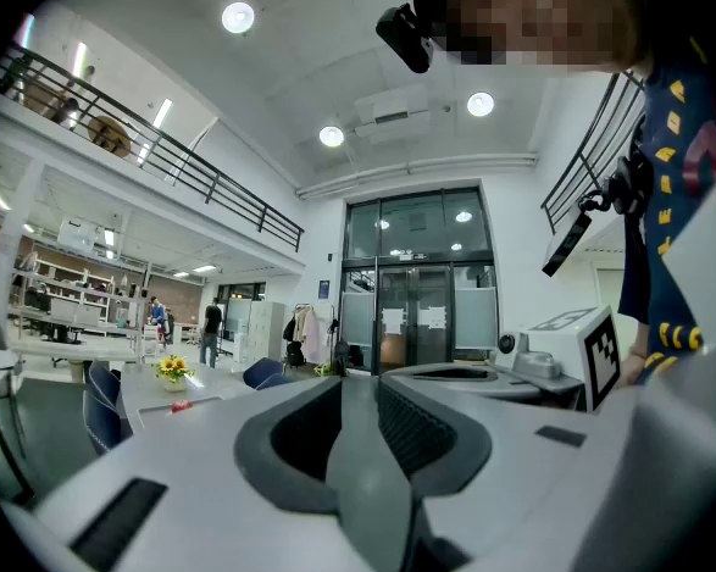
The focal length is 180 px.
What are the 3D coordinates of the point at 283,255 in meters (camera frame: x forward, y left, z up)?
(4.269, 1.798, 0.748)

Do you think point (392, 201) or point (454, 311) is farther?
point (392, 201)

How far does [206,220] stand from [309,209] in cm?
333.0

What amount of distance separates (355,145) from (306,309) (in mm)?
4323

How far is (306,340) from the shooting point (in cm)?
386.3

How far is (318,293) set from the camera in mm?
4598

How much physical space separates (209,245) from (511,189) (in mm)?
7180

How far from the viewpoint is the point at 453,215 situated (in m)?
4.125

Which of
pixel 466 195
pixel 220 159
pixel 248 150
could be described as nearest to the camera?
pixel 220 159

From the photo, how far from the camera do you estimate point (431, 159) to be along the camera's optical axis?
376.1 centimetres

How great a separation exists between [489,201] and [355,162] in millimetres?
3549

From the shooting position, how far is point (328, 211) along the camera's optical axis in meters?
5.116

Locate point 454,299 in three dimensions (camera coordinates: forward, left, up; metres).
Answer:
(3.695, -2.079, -0.278)

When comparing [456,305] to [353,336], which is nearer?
[456,305]

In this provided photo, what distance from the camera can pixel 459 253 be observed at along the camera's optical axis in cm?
386.3

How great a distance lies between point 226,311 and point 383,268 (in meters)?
5.739

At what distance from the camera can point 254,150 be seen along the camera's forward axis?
3.528m

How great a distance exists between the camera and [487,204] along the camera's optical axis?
11.776 ft

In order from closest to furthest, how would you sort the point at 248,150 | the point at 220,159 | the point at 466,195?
the point at 220,159 < the point at 248,150 < the point at 466,195

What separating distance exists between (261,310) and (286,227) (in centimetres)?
228.9

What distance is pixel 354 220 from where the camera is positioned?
5.118 metres

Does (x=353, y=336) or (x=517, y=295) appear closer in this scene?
(x=517, y=295)

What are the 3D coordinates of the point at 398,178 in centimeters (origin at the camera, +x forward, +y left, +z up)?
(434.5, -102.8, 278.3)
